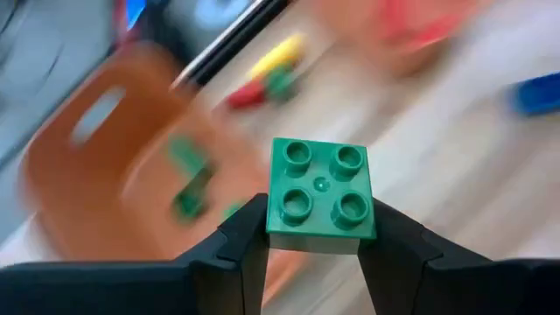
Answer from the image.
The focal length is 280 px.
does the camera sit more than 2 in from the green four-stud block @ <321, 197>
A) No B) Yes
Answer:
B
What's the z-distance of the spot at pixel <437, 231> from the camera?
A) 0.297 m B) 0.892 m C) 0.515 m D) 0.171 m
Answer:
A
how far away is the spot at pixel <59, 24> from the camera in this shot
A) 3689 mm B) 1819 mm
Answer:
B
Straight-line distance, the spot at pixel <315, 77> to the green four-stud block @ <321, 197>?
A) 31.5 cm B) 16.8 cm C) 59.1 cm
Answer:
A
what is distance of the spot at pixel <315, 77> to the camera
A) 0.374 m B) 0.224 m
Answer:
A
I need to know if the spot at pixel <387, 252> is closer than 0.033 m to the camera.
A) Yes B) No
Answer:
B
